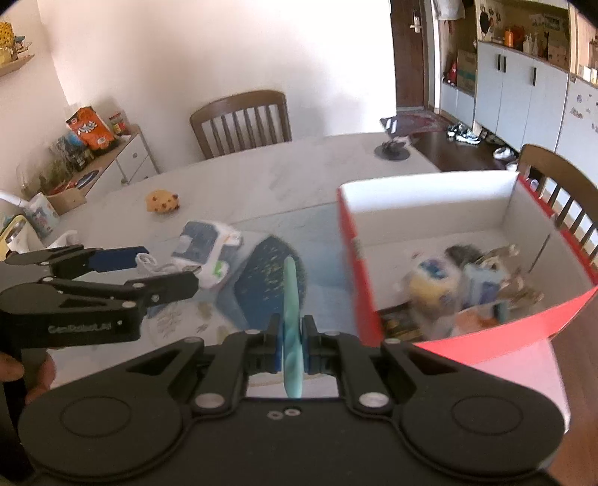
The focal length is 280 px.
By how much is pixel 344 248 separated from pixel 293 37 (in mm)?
1113

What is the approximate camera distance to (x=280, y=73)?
107.2 cm

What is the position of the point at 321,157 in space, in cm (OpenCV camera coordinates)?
(6.5, -22.1, 60.2)

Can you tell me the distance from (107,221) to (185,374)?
708 millimetres

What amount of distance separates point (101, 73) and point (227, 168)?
1030 mm

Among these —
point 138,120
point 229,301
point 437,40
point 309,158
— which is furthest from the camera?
point 437,40

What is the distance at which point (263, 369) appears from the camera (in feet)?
0.320

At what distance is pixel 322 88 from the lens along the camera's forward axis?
3.745ft

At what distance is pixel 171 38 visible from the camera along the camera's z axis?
858mm

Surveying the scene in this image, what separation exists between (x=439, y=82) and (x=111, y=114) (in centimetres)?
298.5

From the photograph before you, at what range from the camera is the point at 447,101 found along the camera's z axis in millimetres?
2273

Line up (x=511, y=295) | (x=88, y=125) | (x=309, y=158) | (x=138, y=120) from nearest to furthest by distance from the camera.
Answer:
(x=511, y=295), (x=309, y=158), (x=88, y=125), (x=138, y=120)

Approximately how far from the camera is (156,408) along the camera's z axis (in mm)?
49

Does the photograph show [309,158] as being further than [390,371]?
Yes

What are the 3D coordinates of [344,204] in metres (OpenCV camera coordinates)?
(0.058, -0.057, 0.304)

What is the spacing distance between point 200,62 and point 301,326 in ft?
4.277

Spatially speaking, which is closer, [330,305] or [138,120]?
[330,305]

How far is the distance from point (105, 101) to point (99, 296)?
1.447 meters

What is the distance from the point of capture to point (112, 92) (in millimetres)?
971

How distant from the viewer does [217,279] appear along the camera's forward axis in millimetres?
365

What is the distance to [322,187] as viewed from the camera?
0.522 metres

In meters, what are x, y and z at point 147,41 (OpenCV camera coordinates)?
(-0.645, -0.952, 0.837)

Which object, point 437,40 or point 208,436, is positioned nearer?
point 208,436
